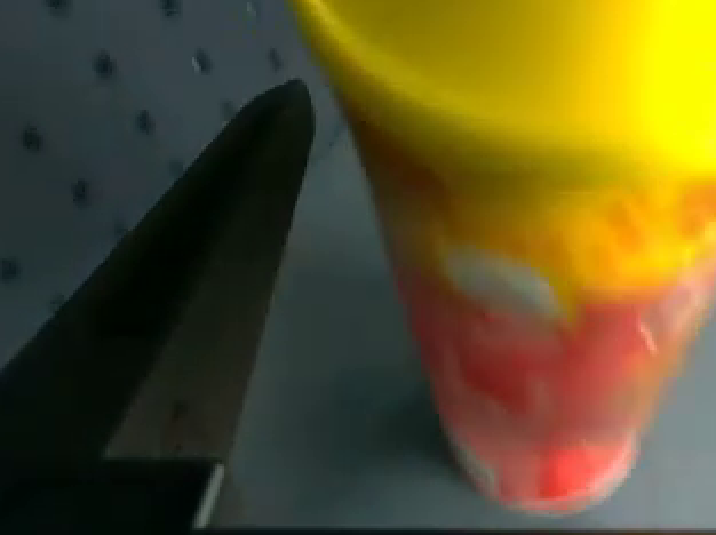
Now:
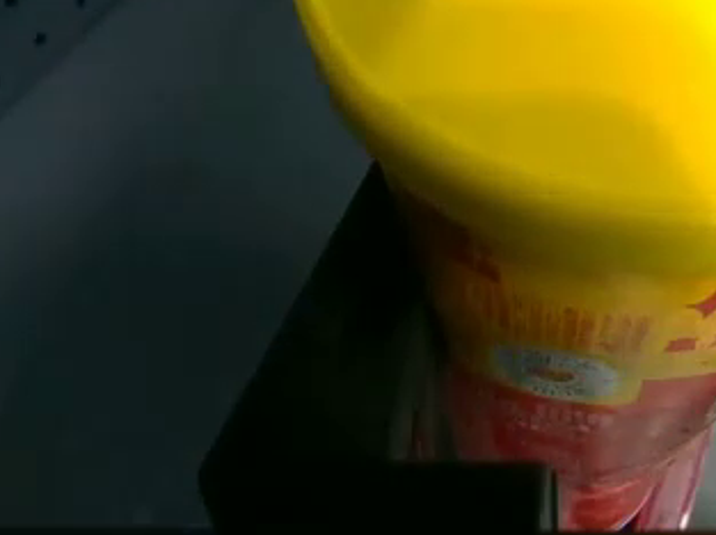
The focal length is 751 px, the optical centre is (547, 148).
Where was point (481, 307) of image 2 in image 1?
on the gripper
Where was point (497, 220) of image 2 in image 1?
on the gripper
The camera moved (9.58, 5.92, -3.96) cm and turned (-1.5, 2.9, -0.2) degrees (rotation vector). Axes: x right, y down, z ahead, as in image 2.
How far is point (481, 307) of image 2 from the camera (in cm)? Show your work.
Match in image 1: it moves with the camera, so can't triangulate
Depth by eye ≈ 7.5 cm
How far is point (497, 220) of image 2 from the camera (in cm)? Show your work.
Match in image 1: it moves with the camera, so can't triangulate
Depth by eye ≈ 5.9 cm
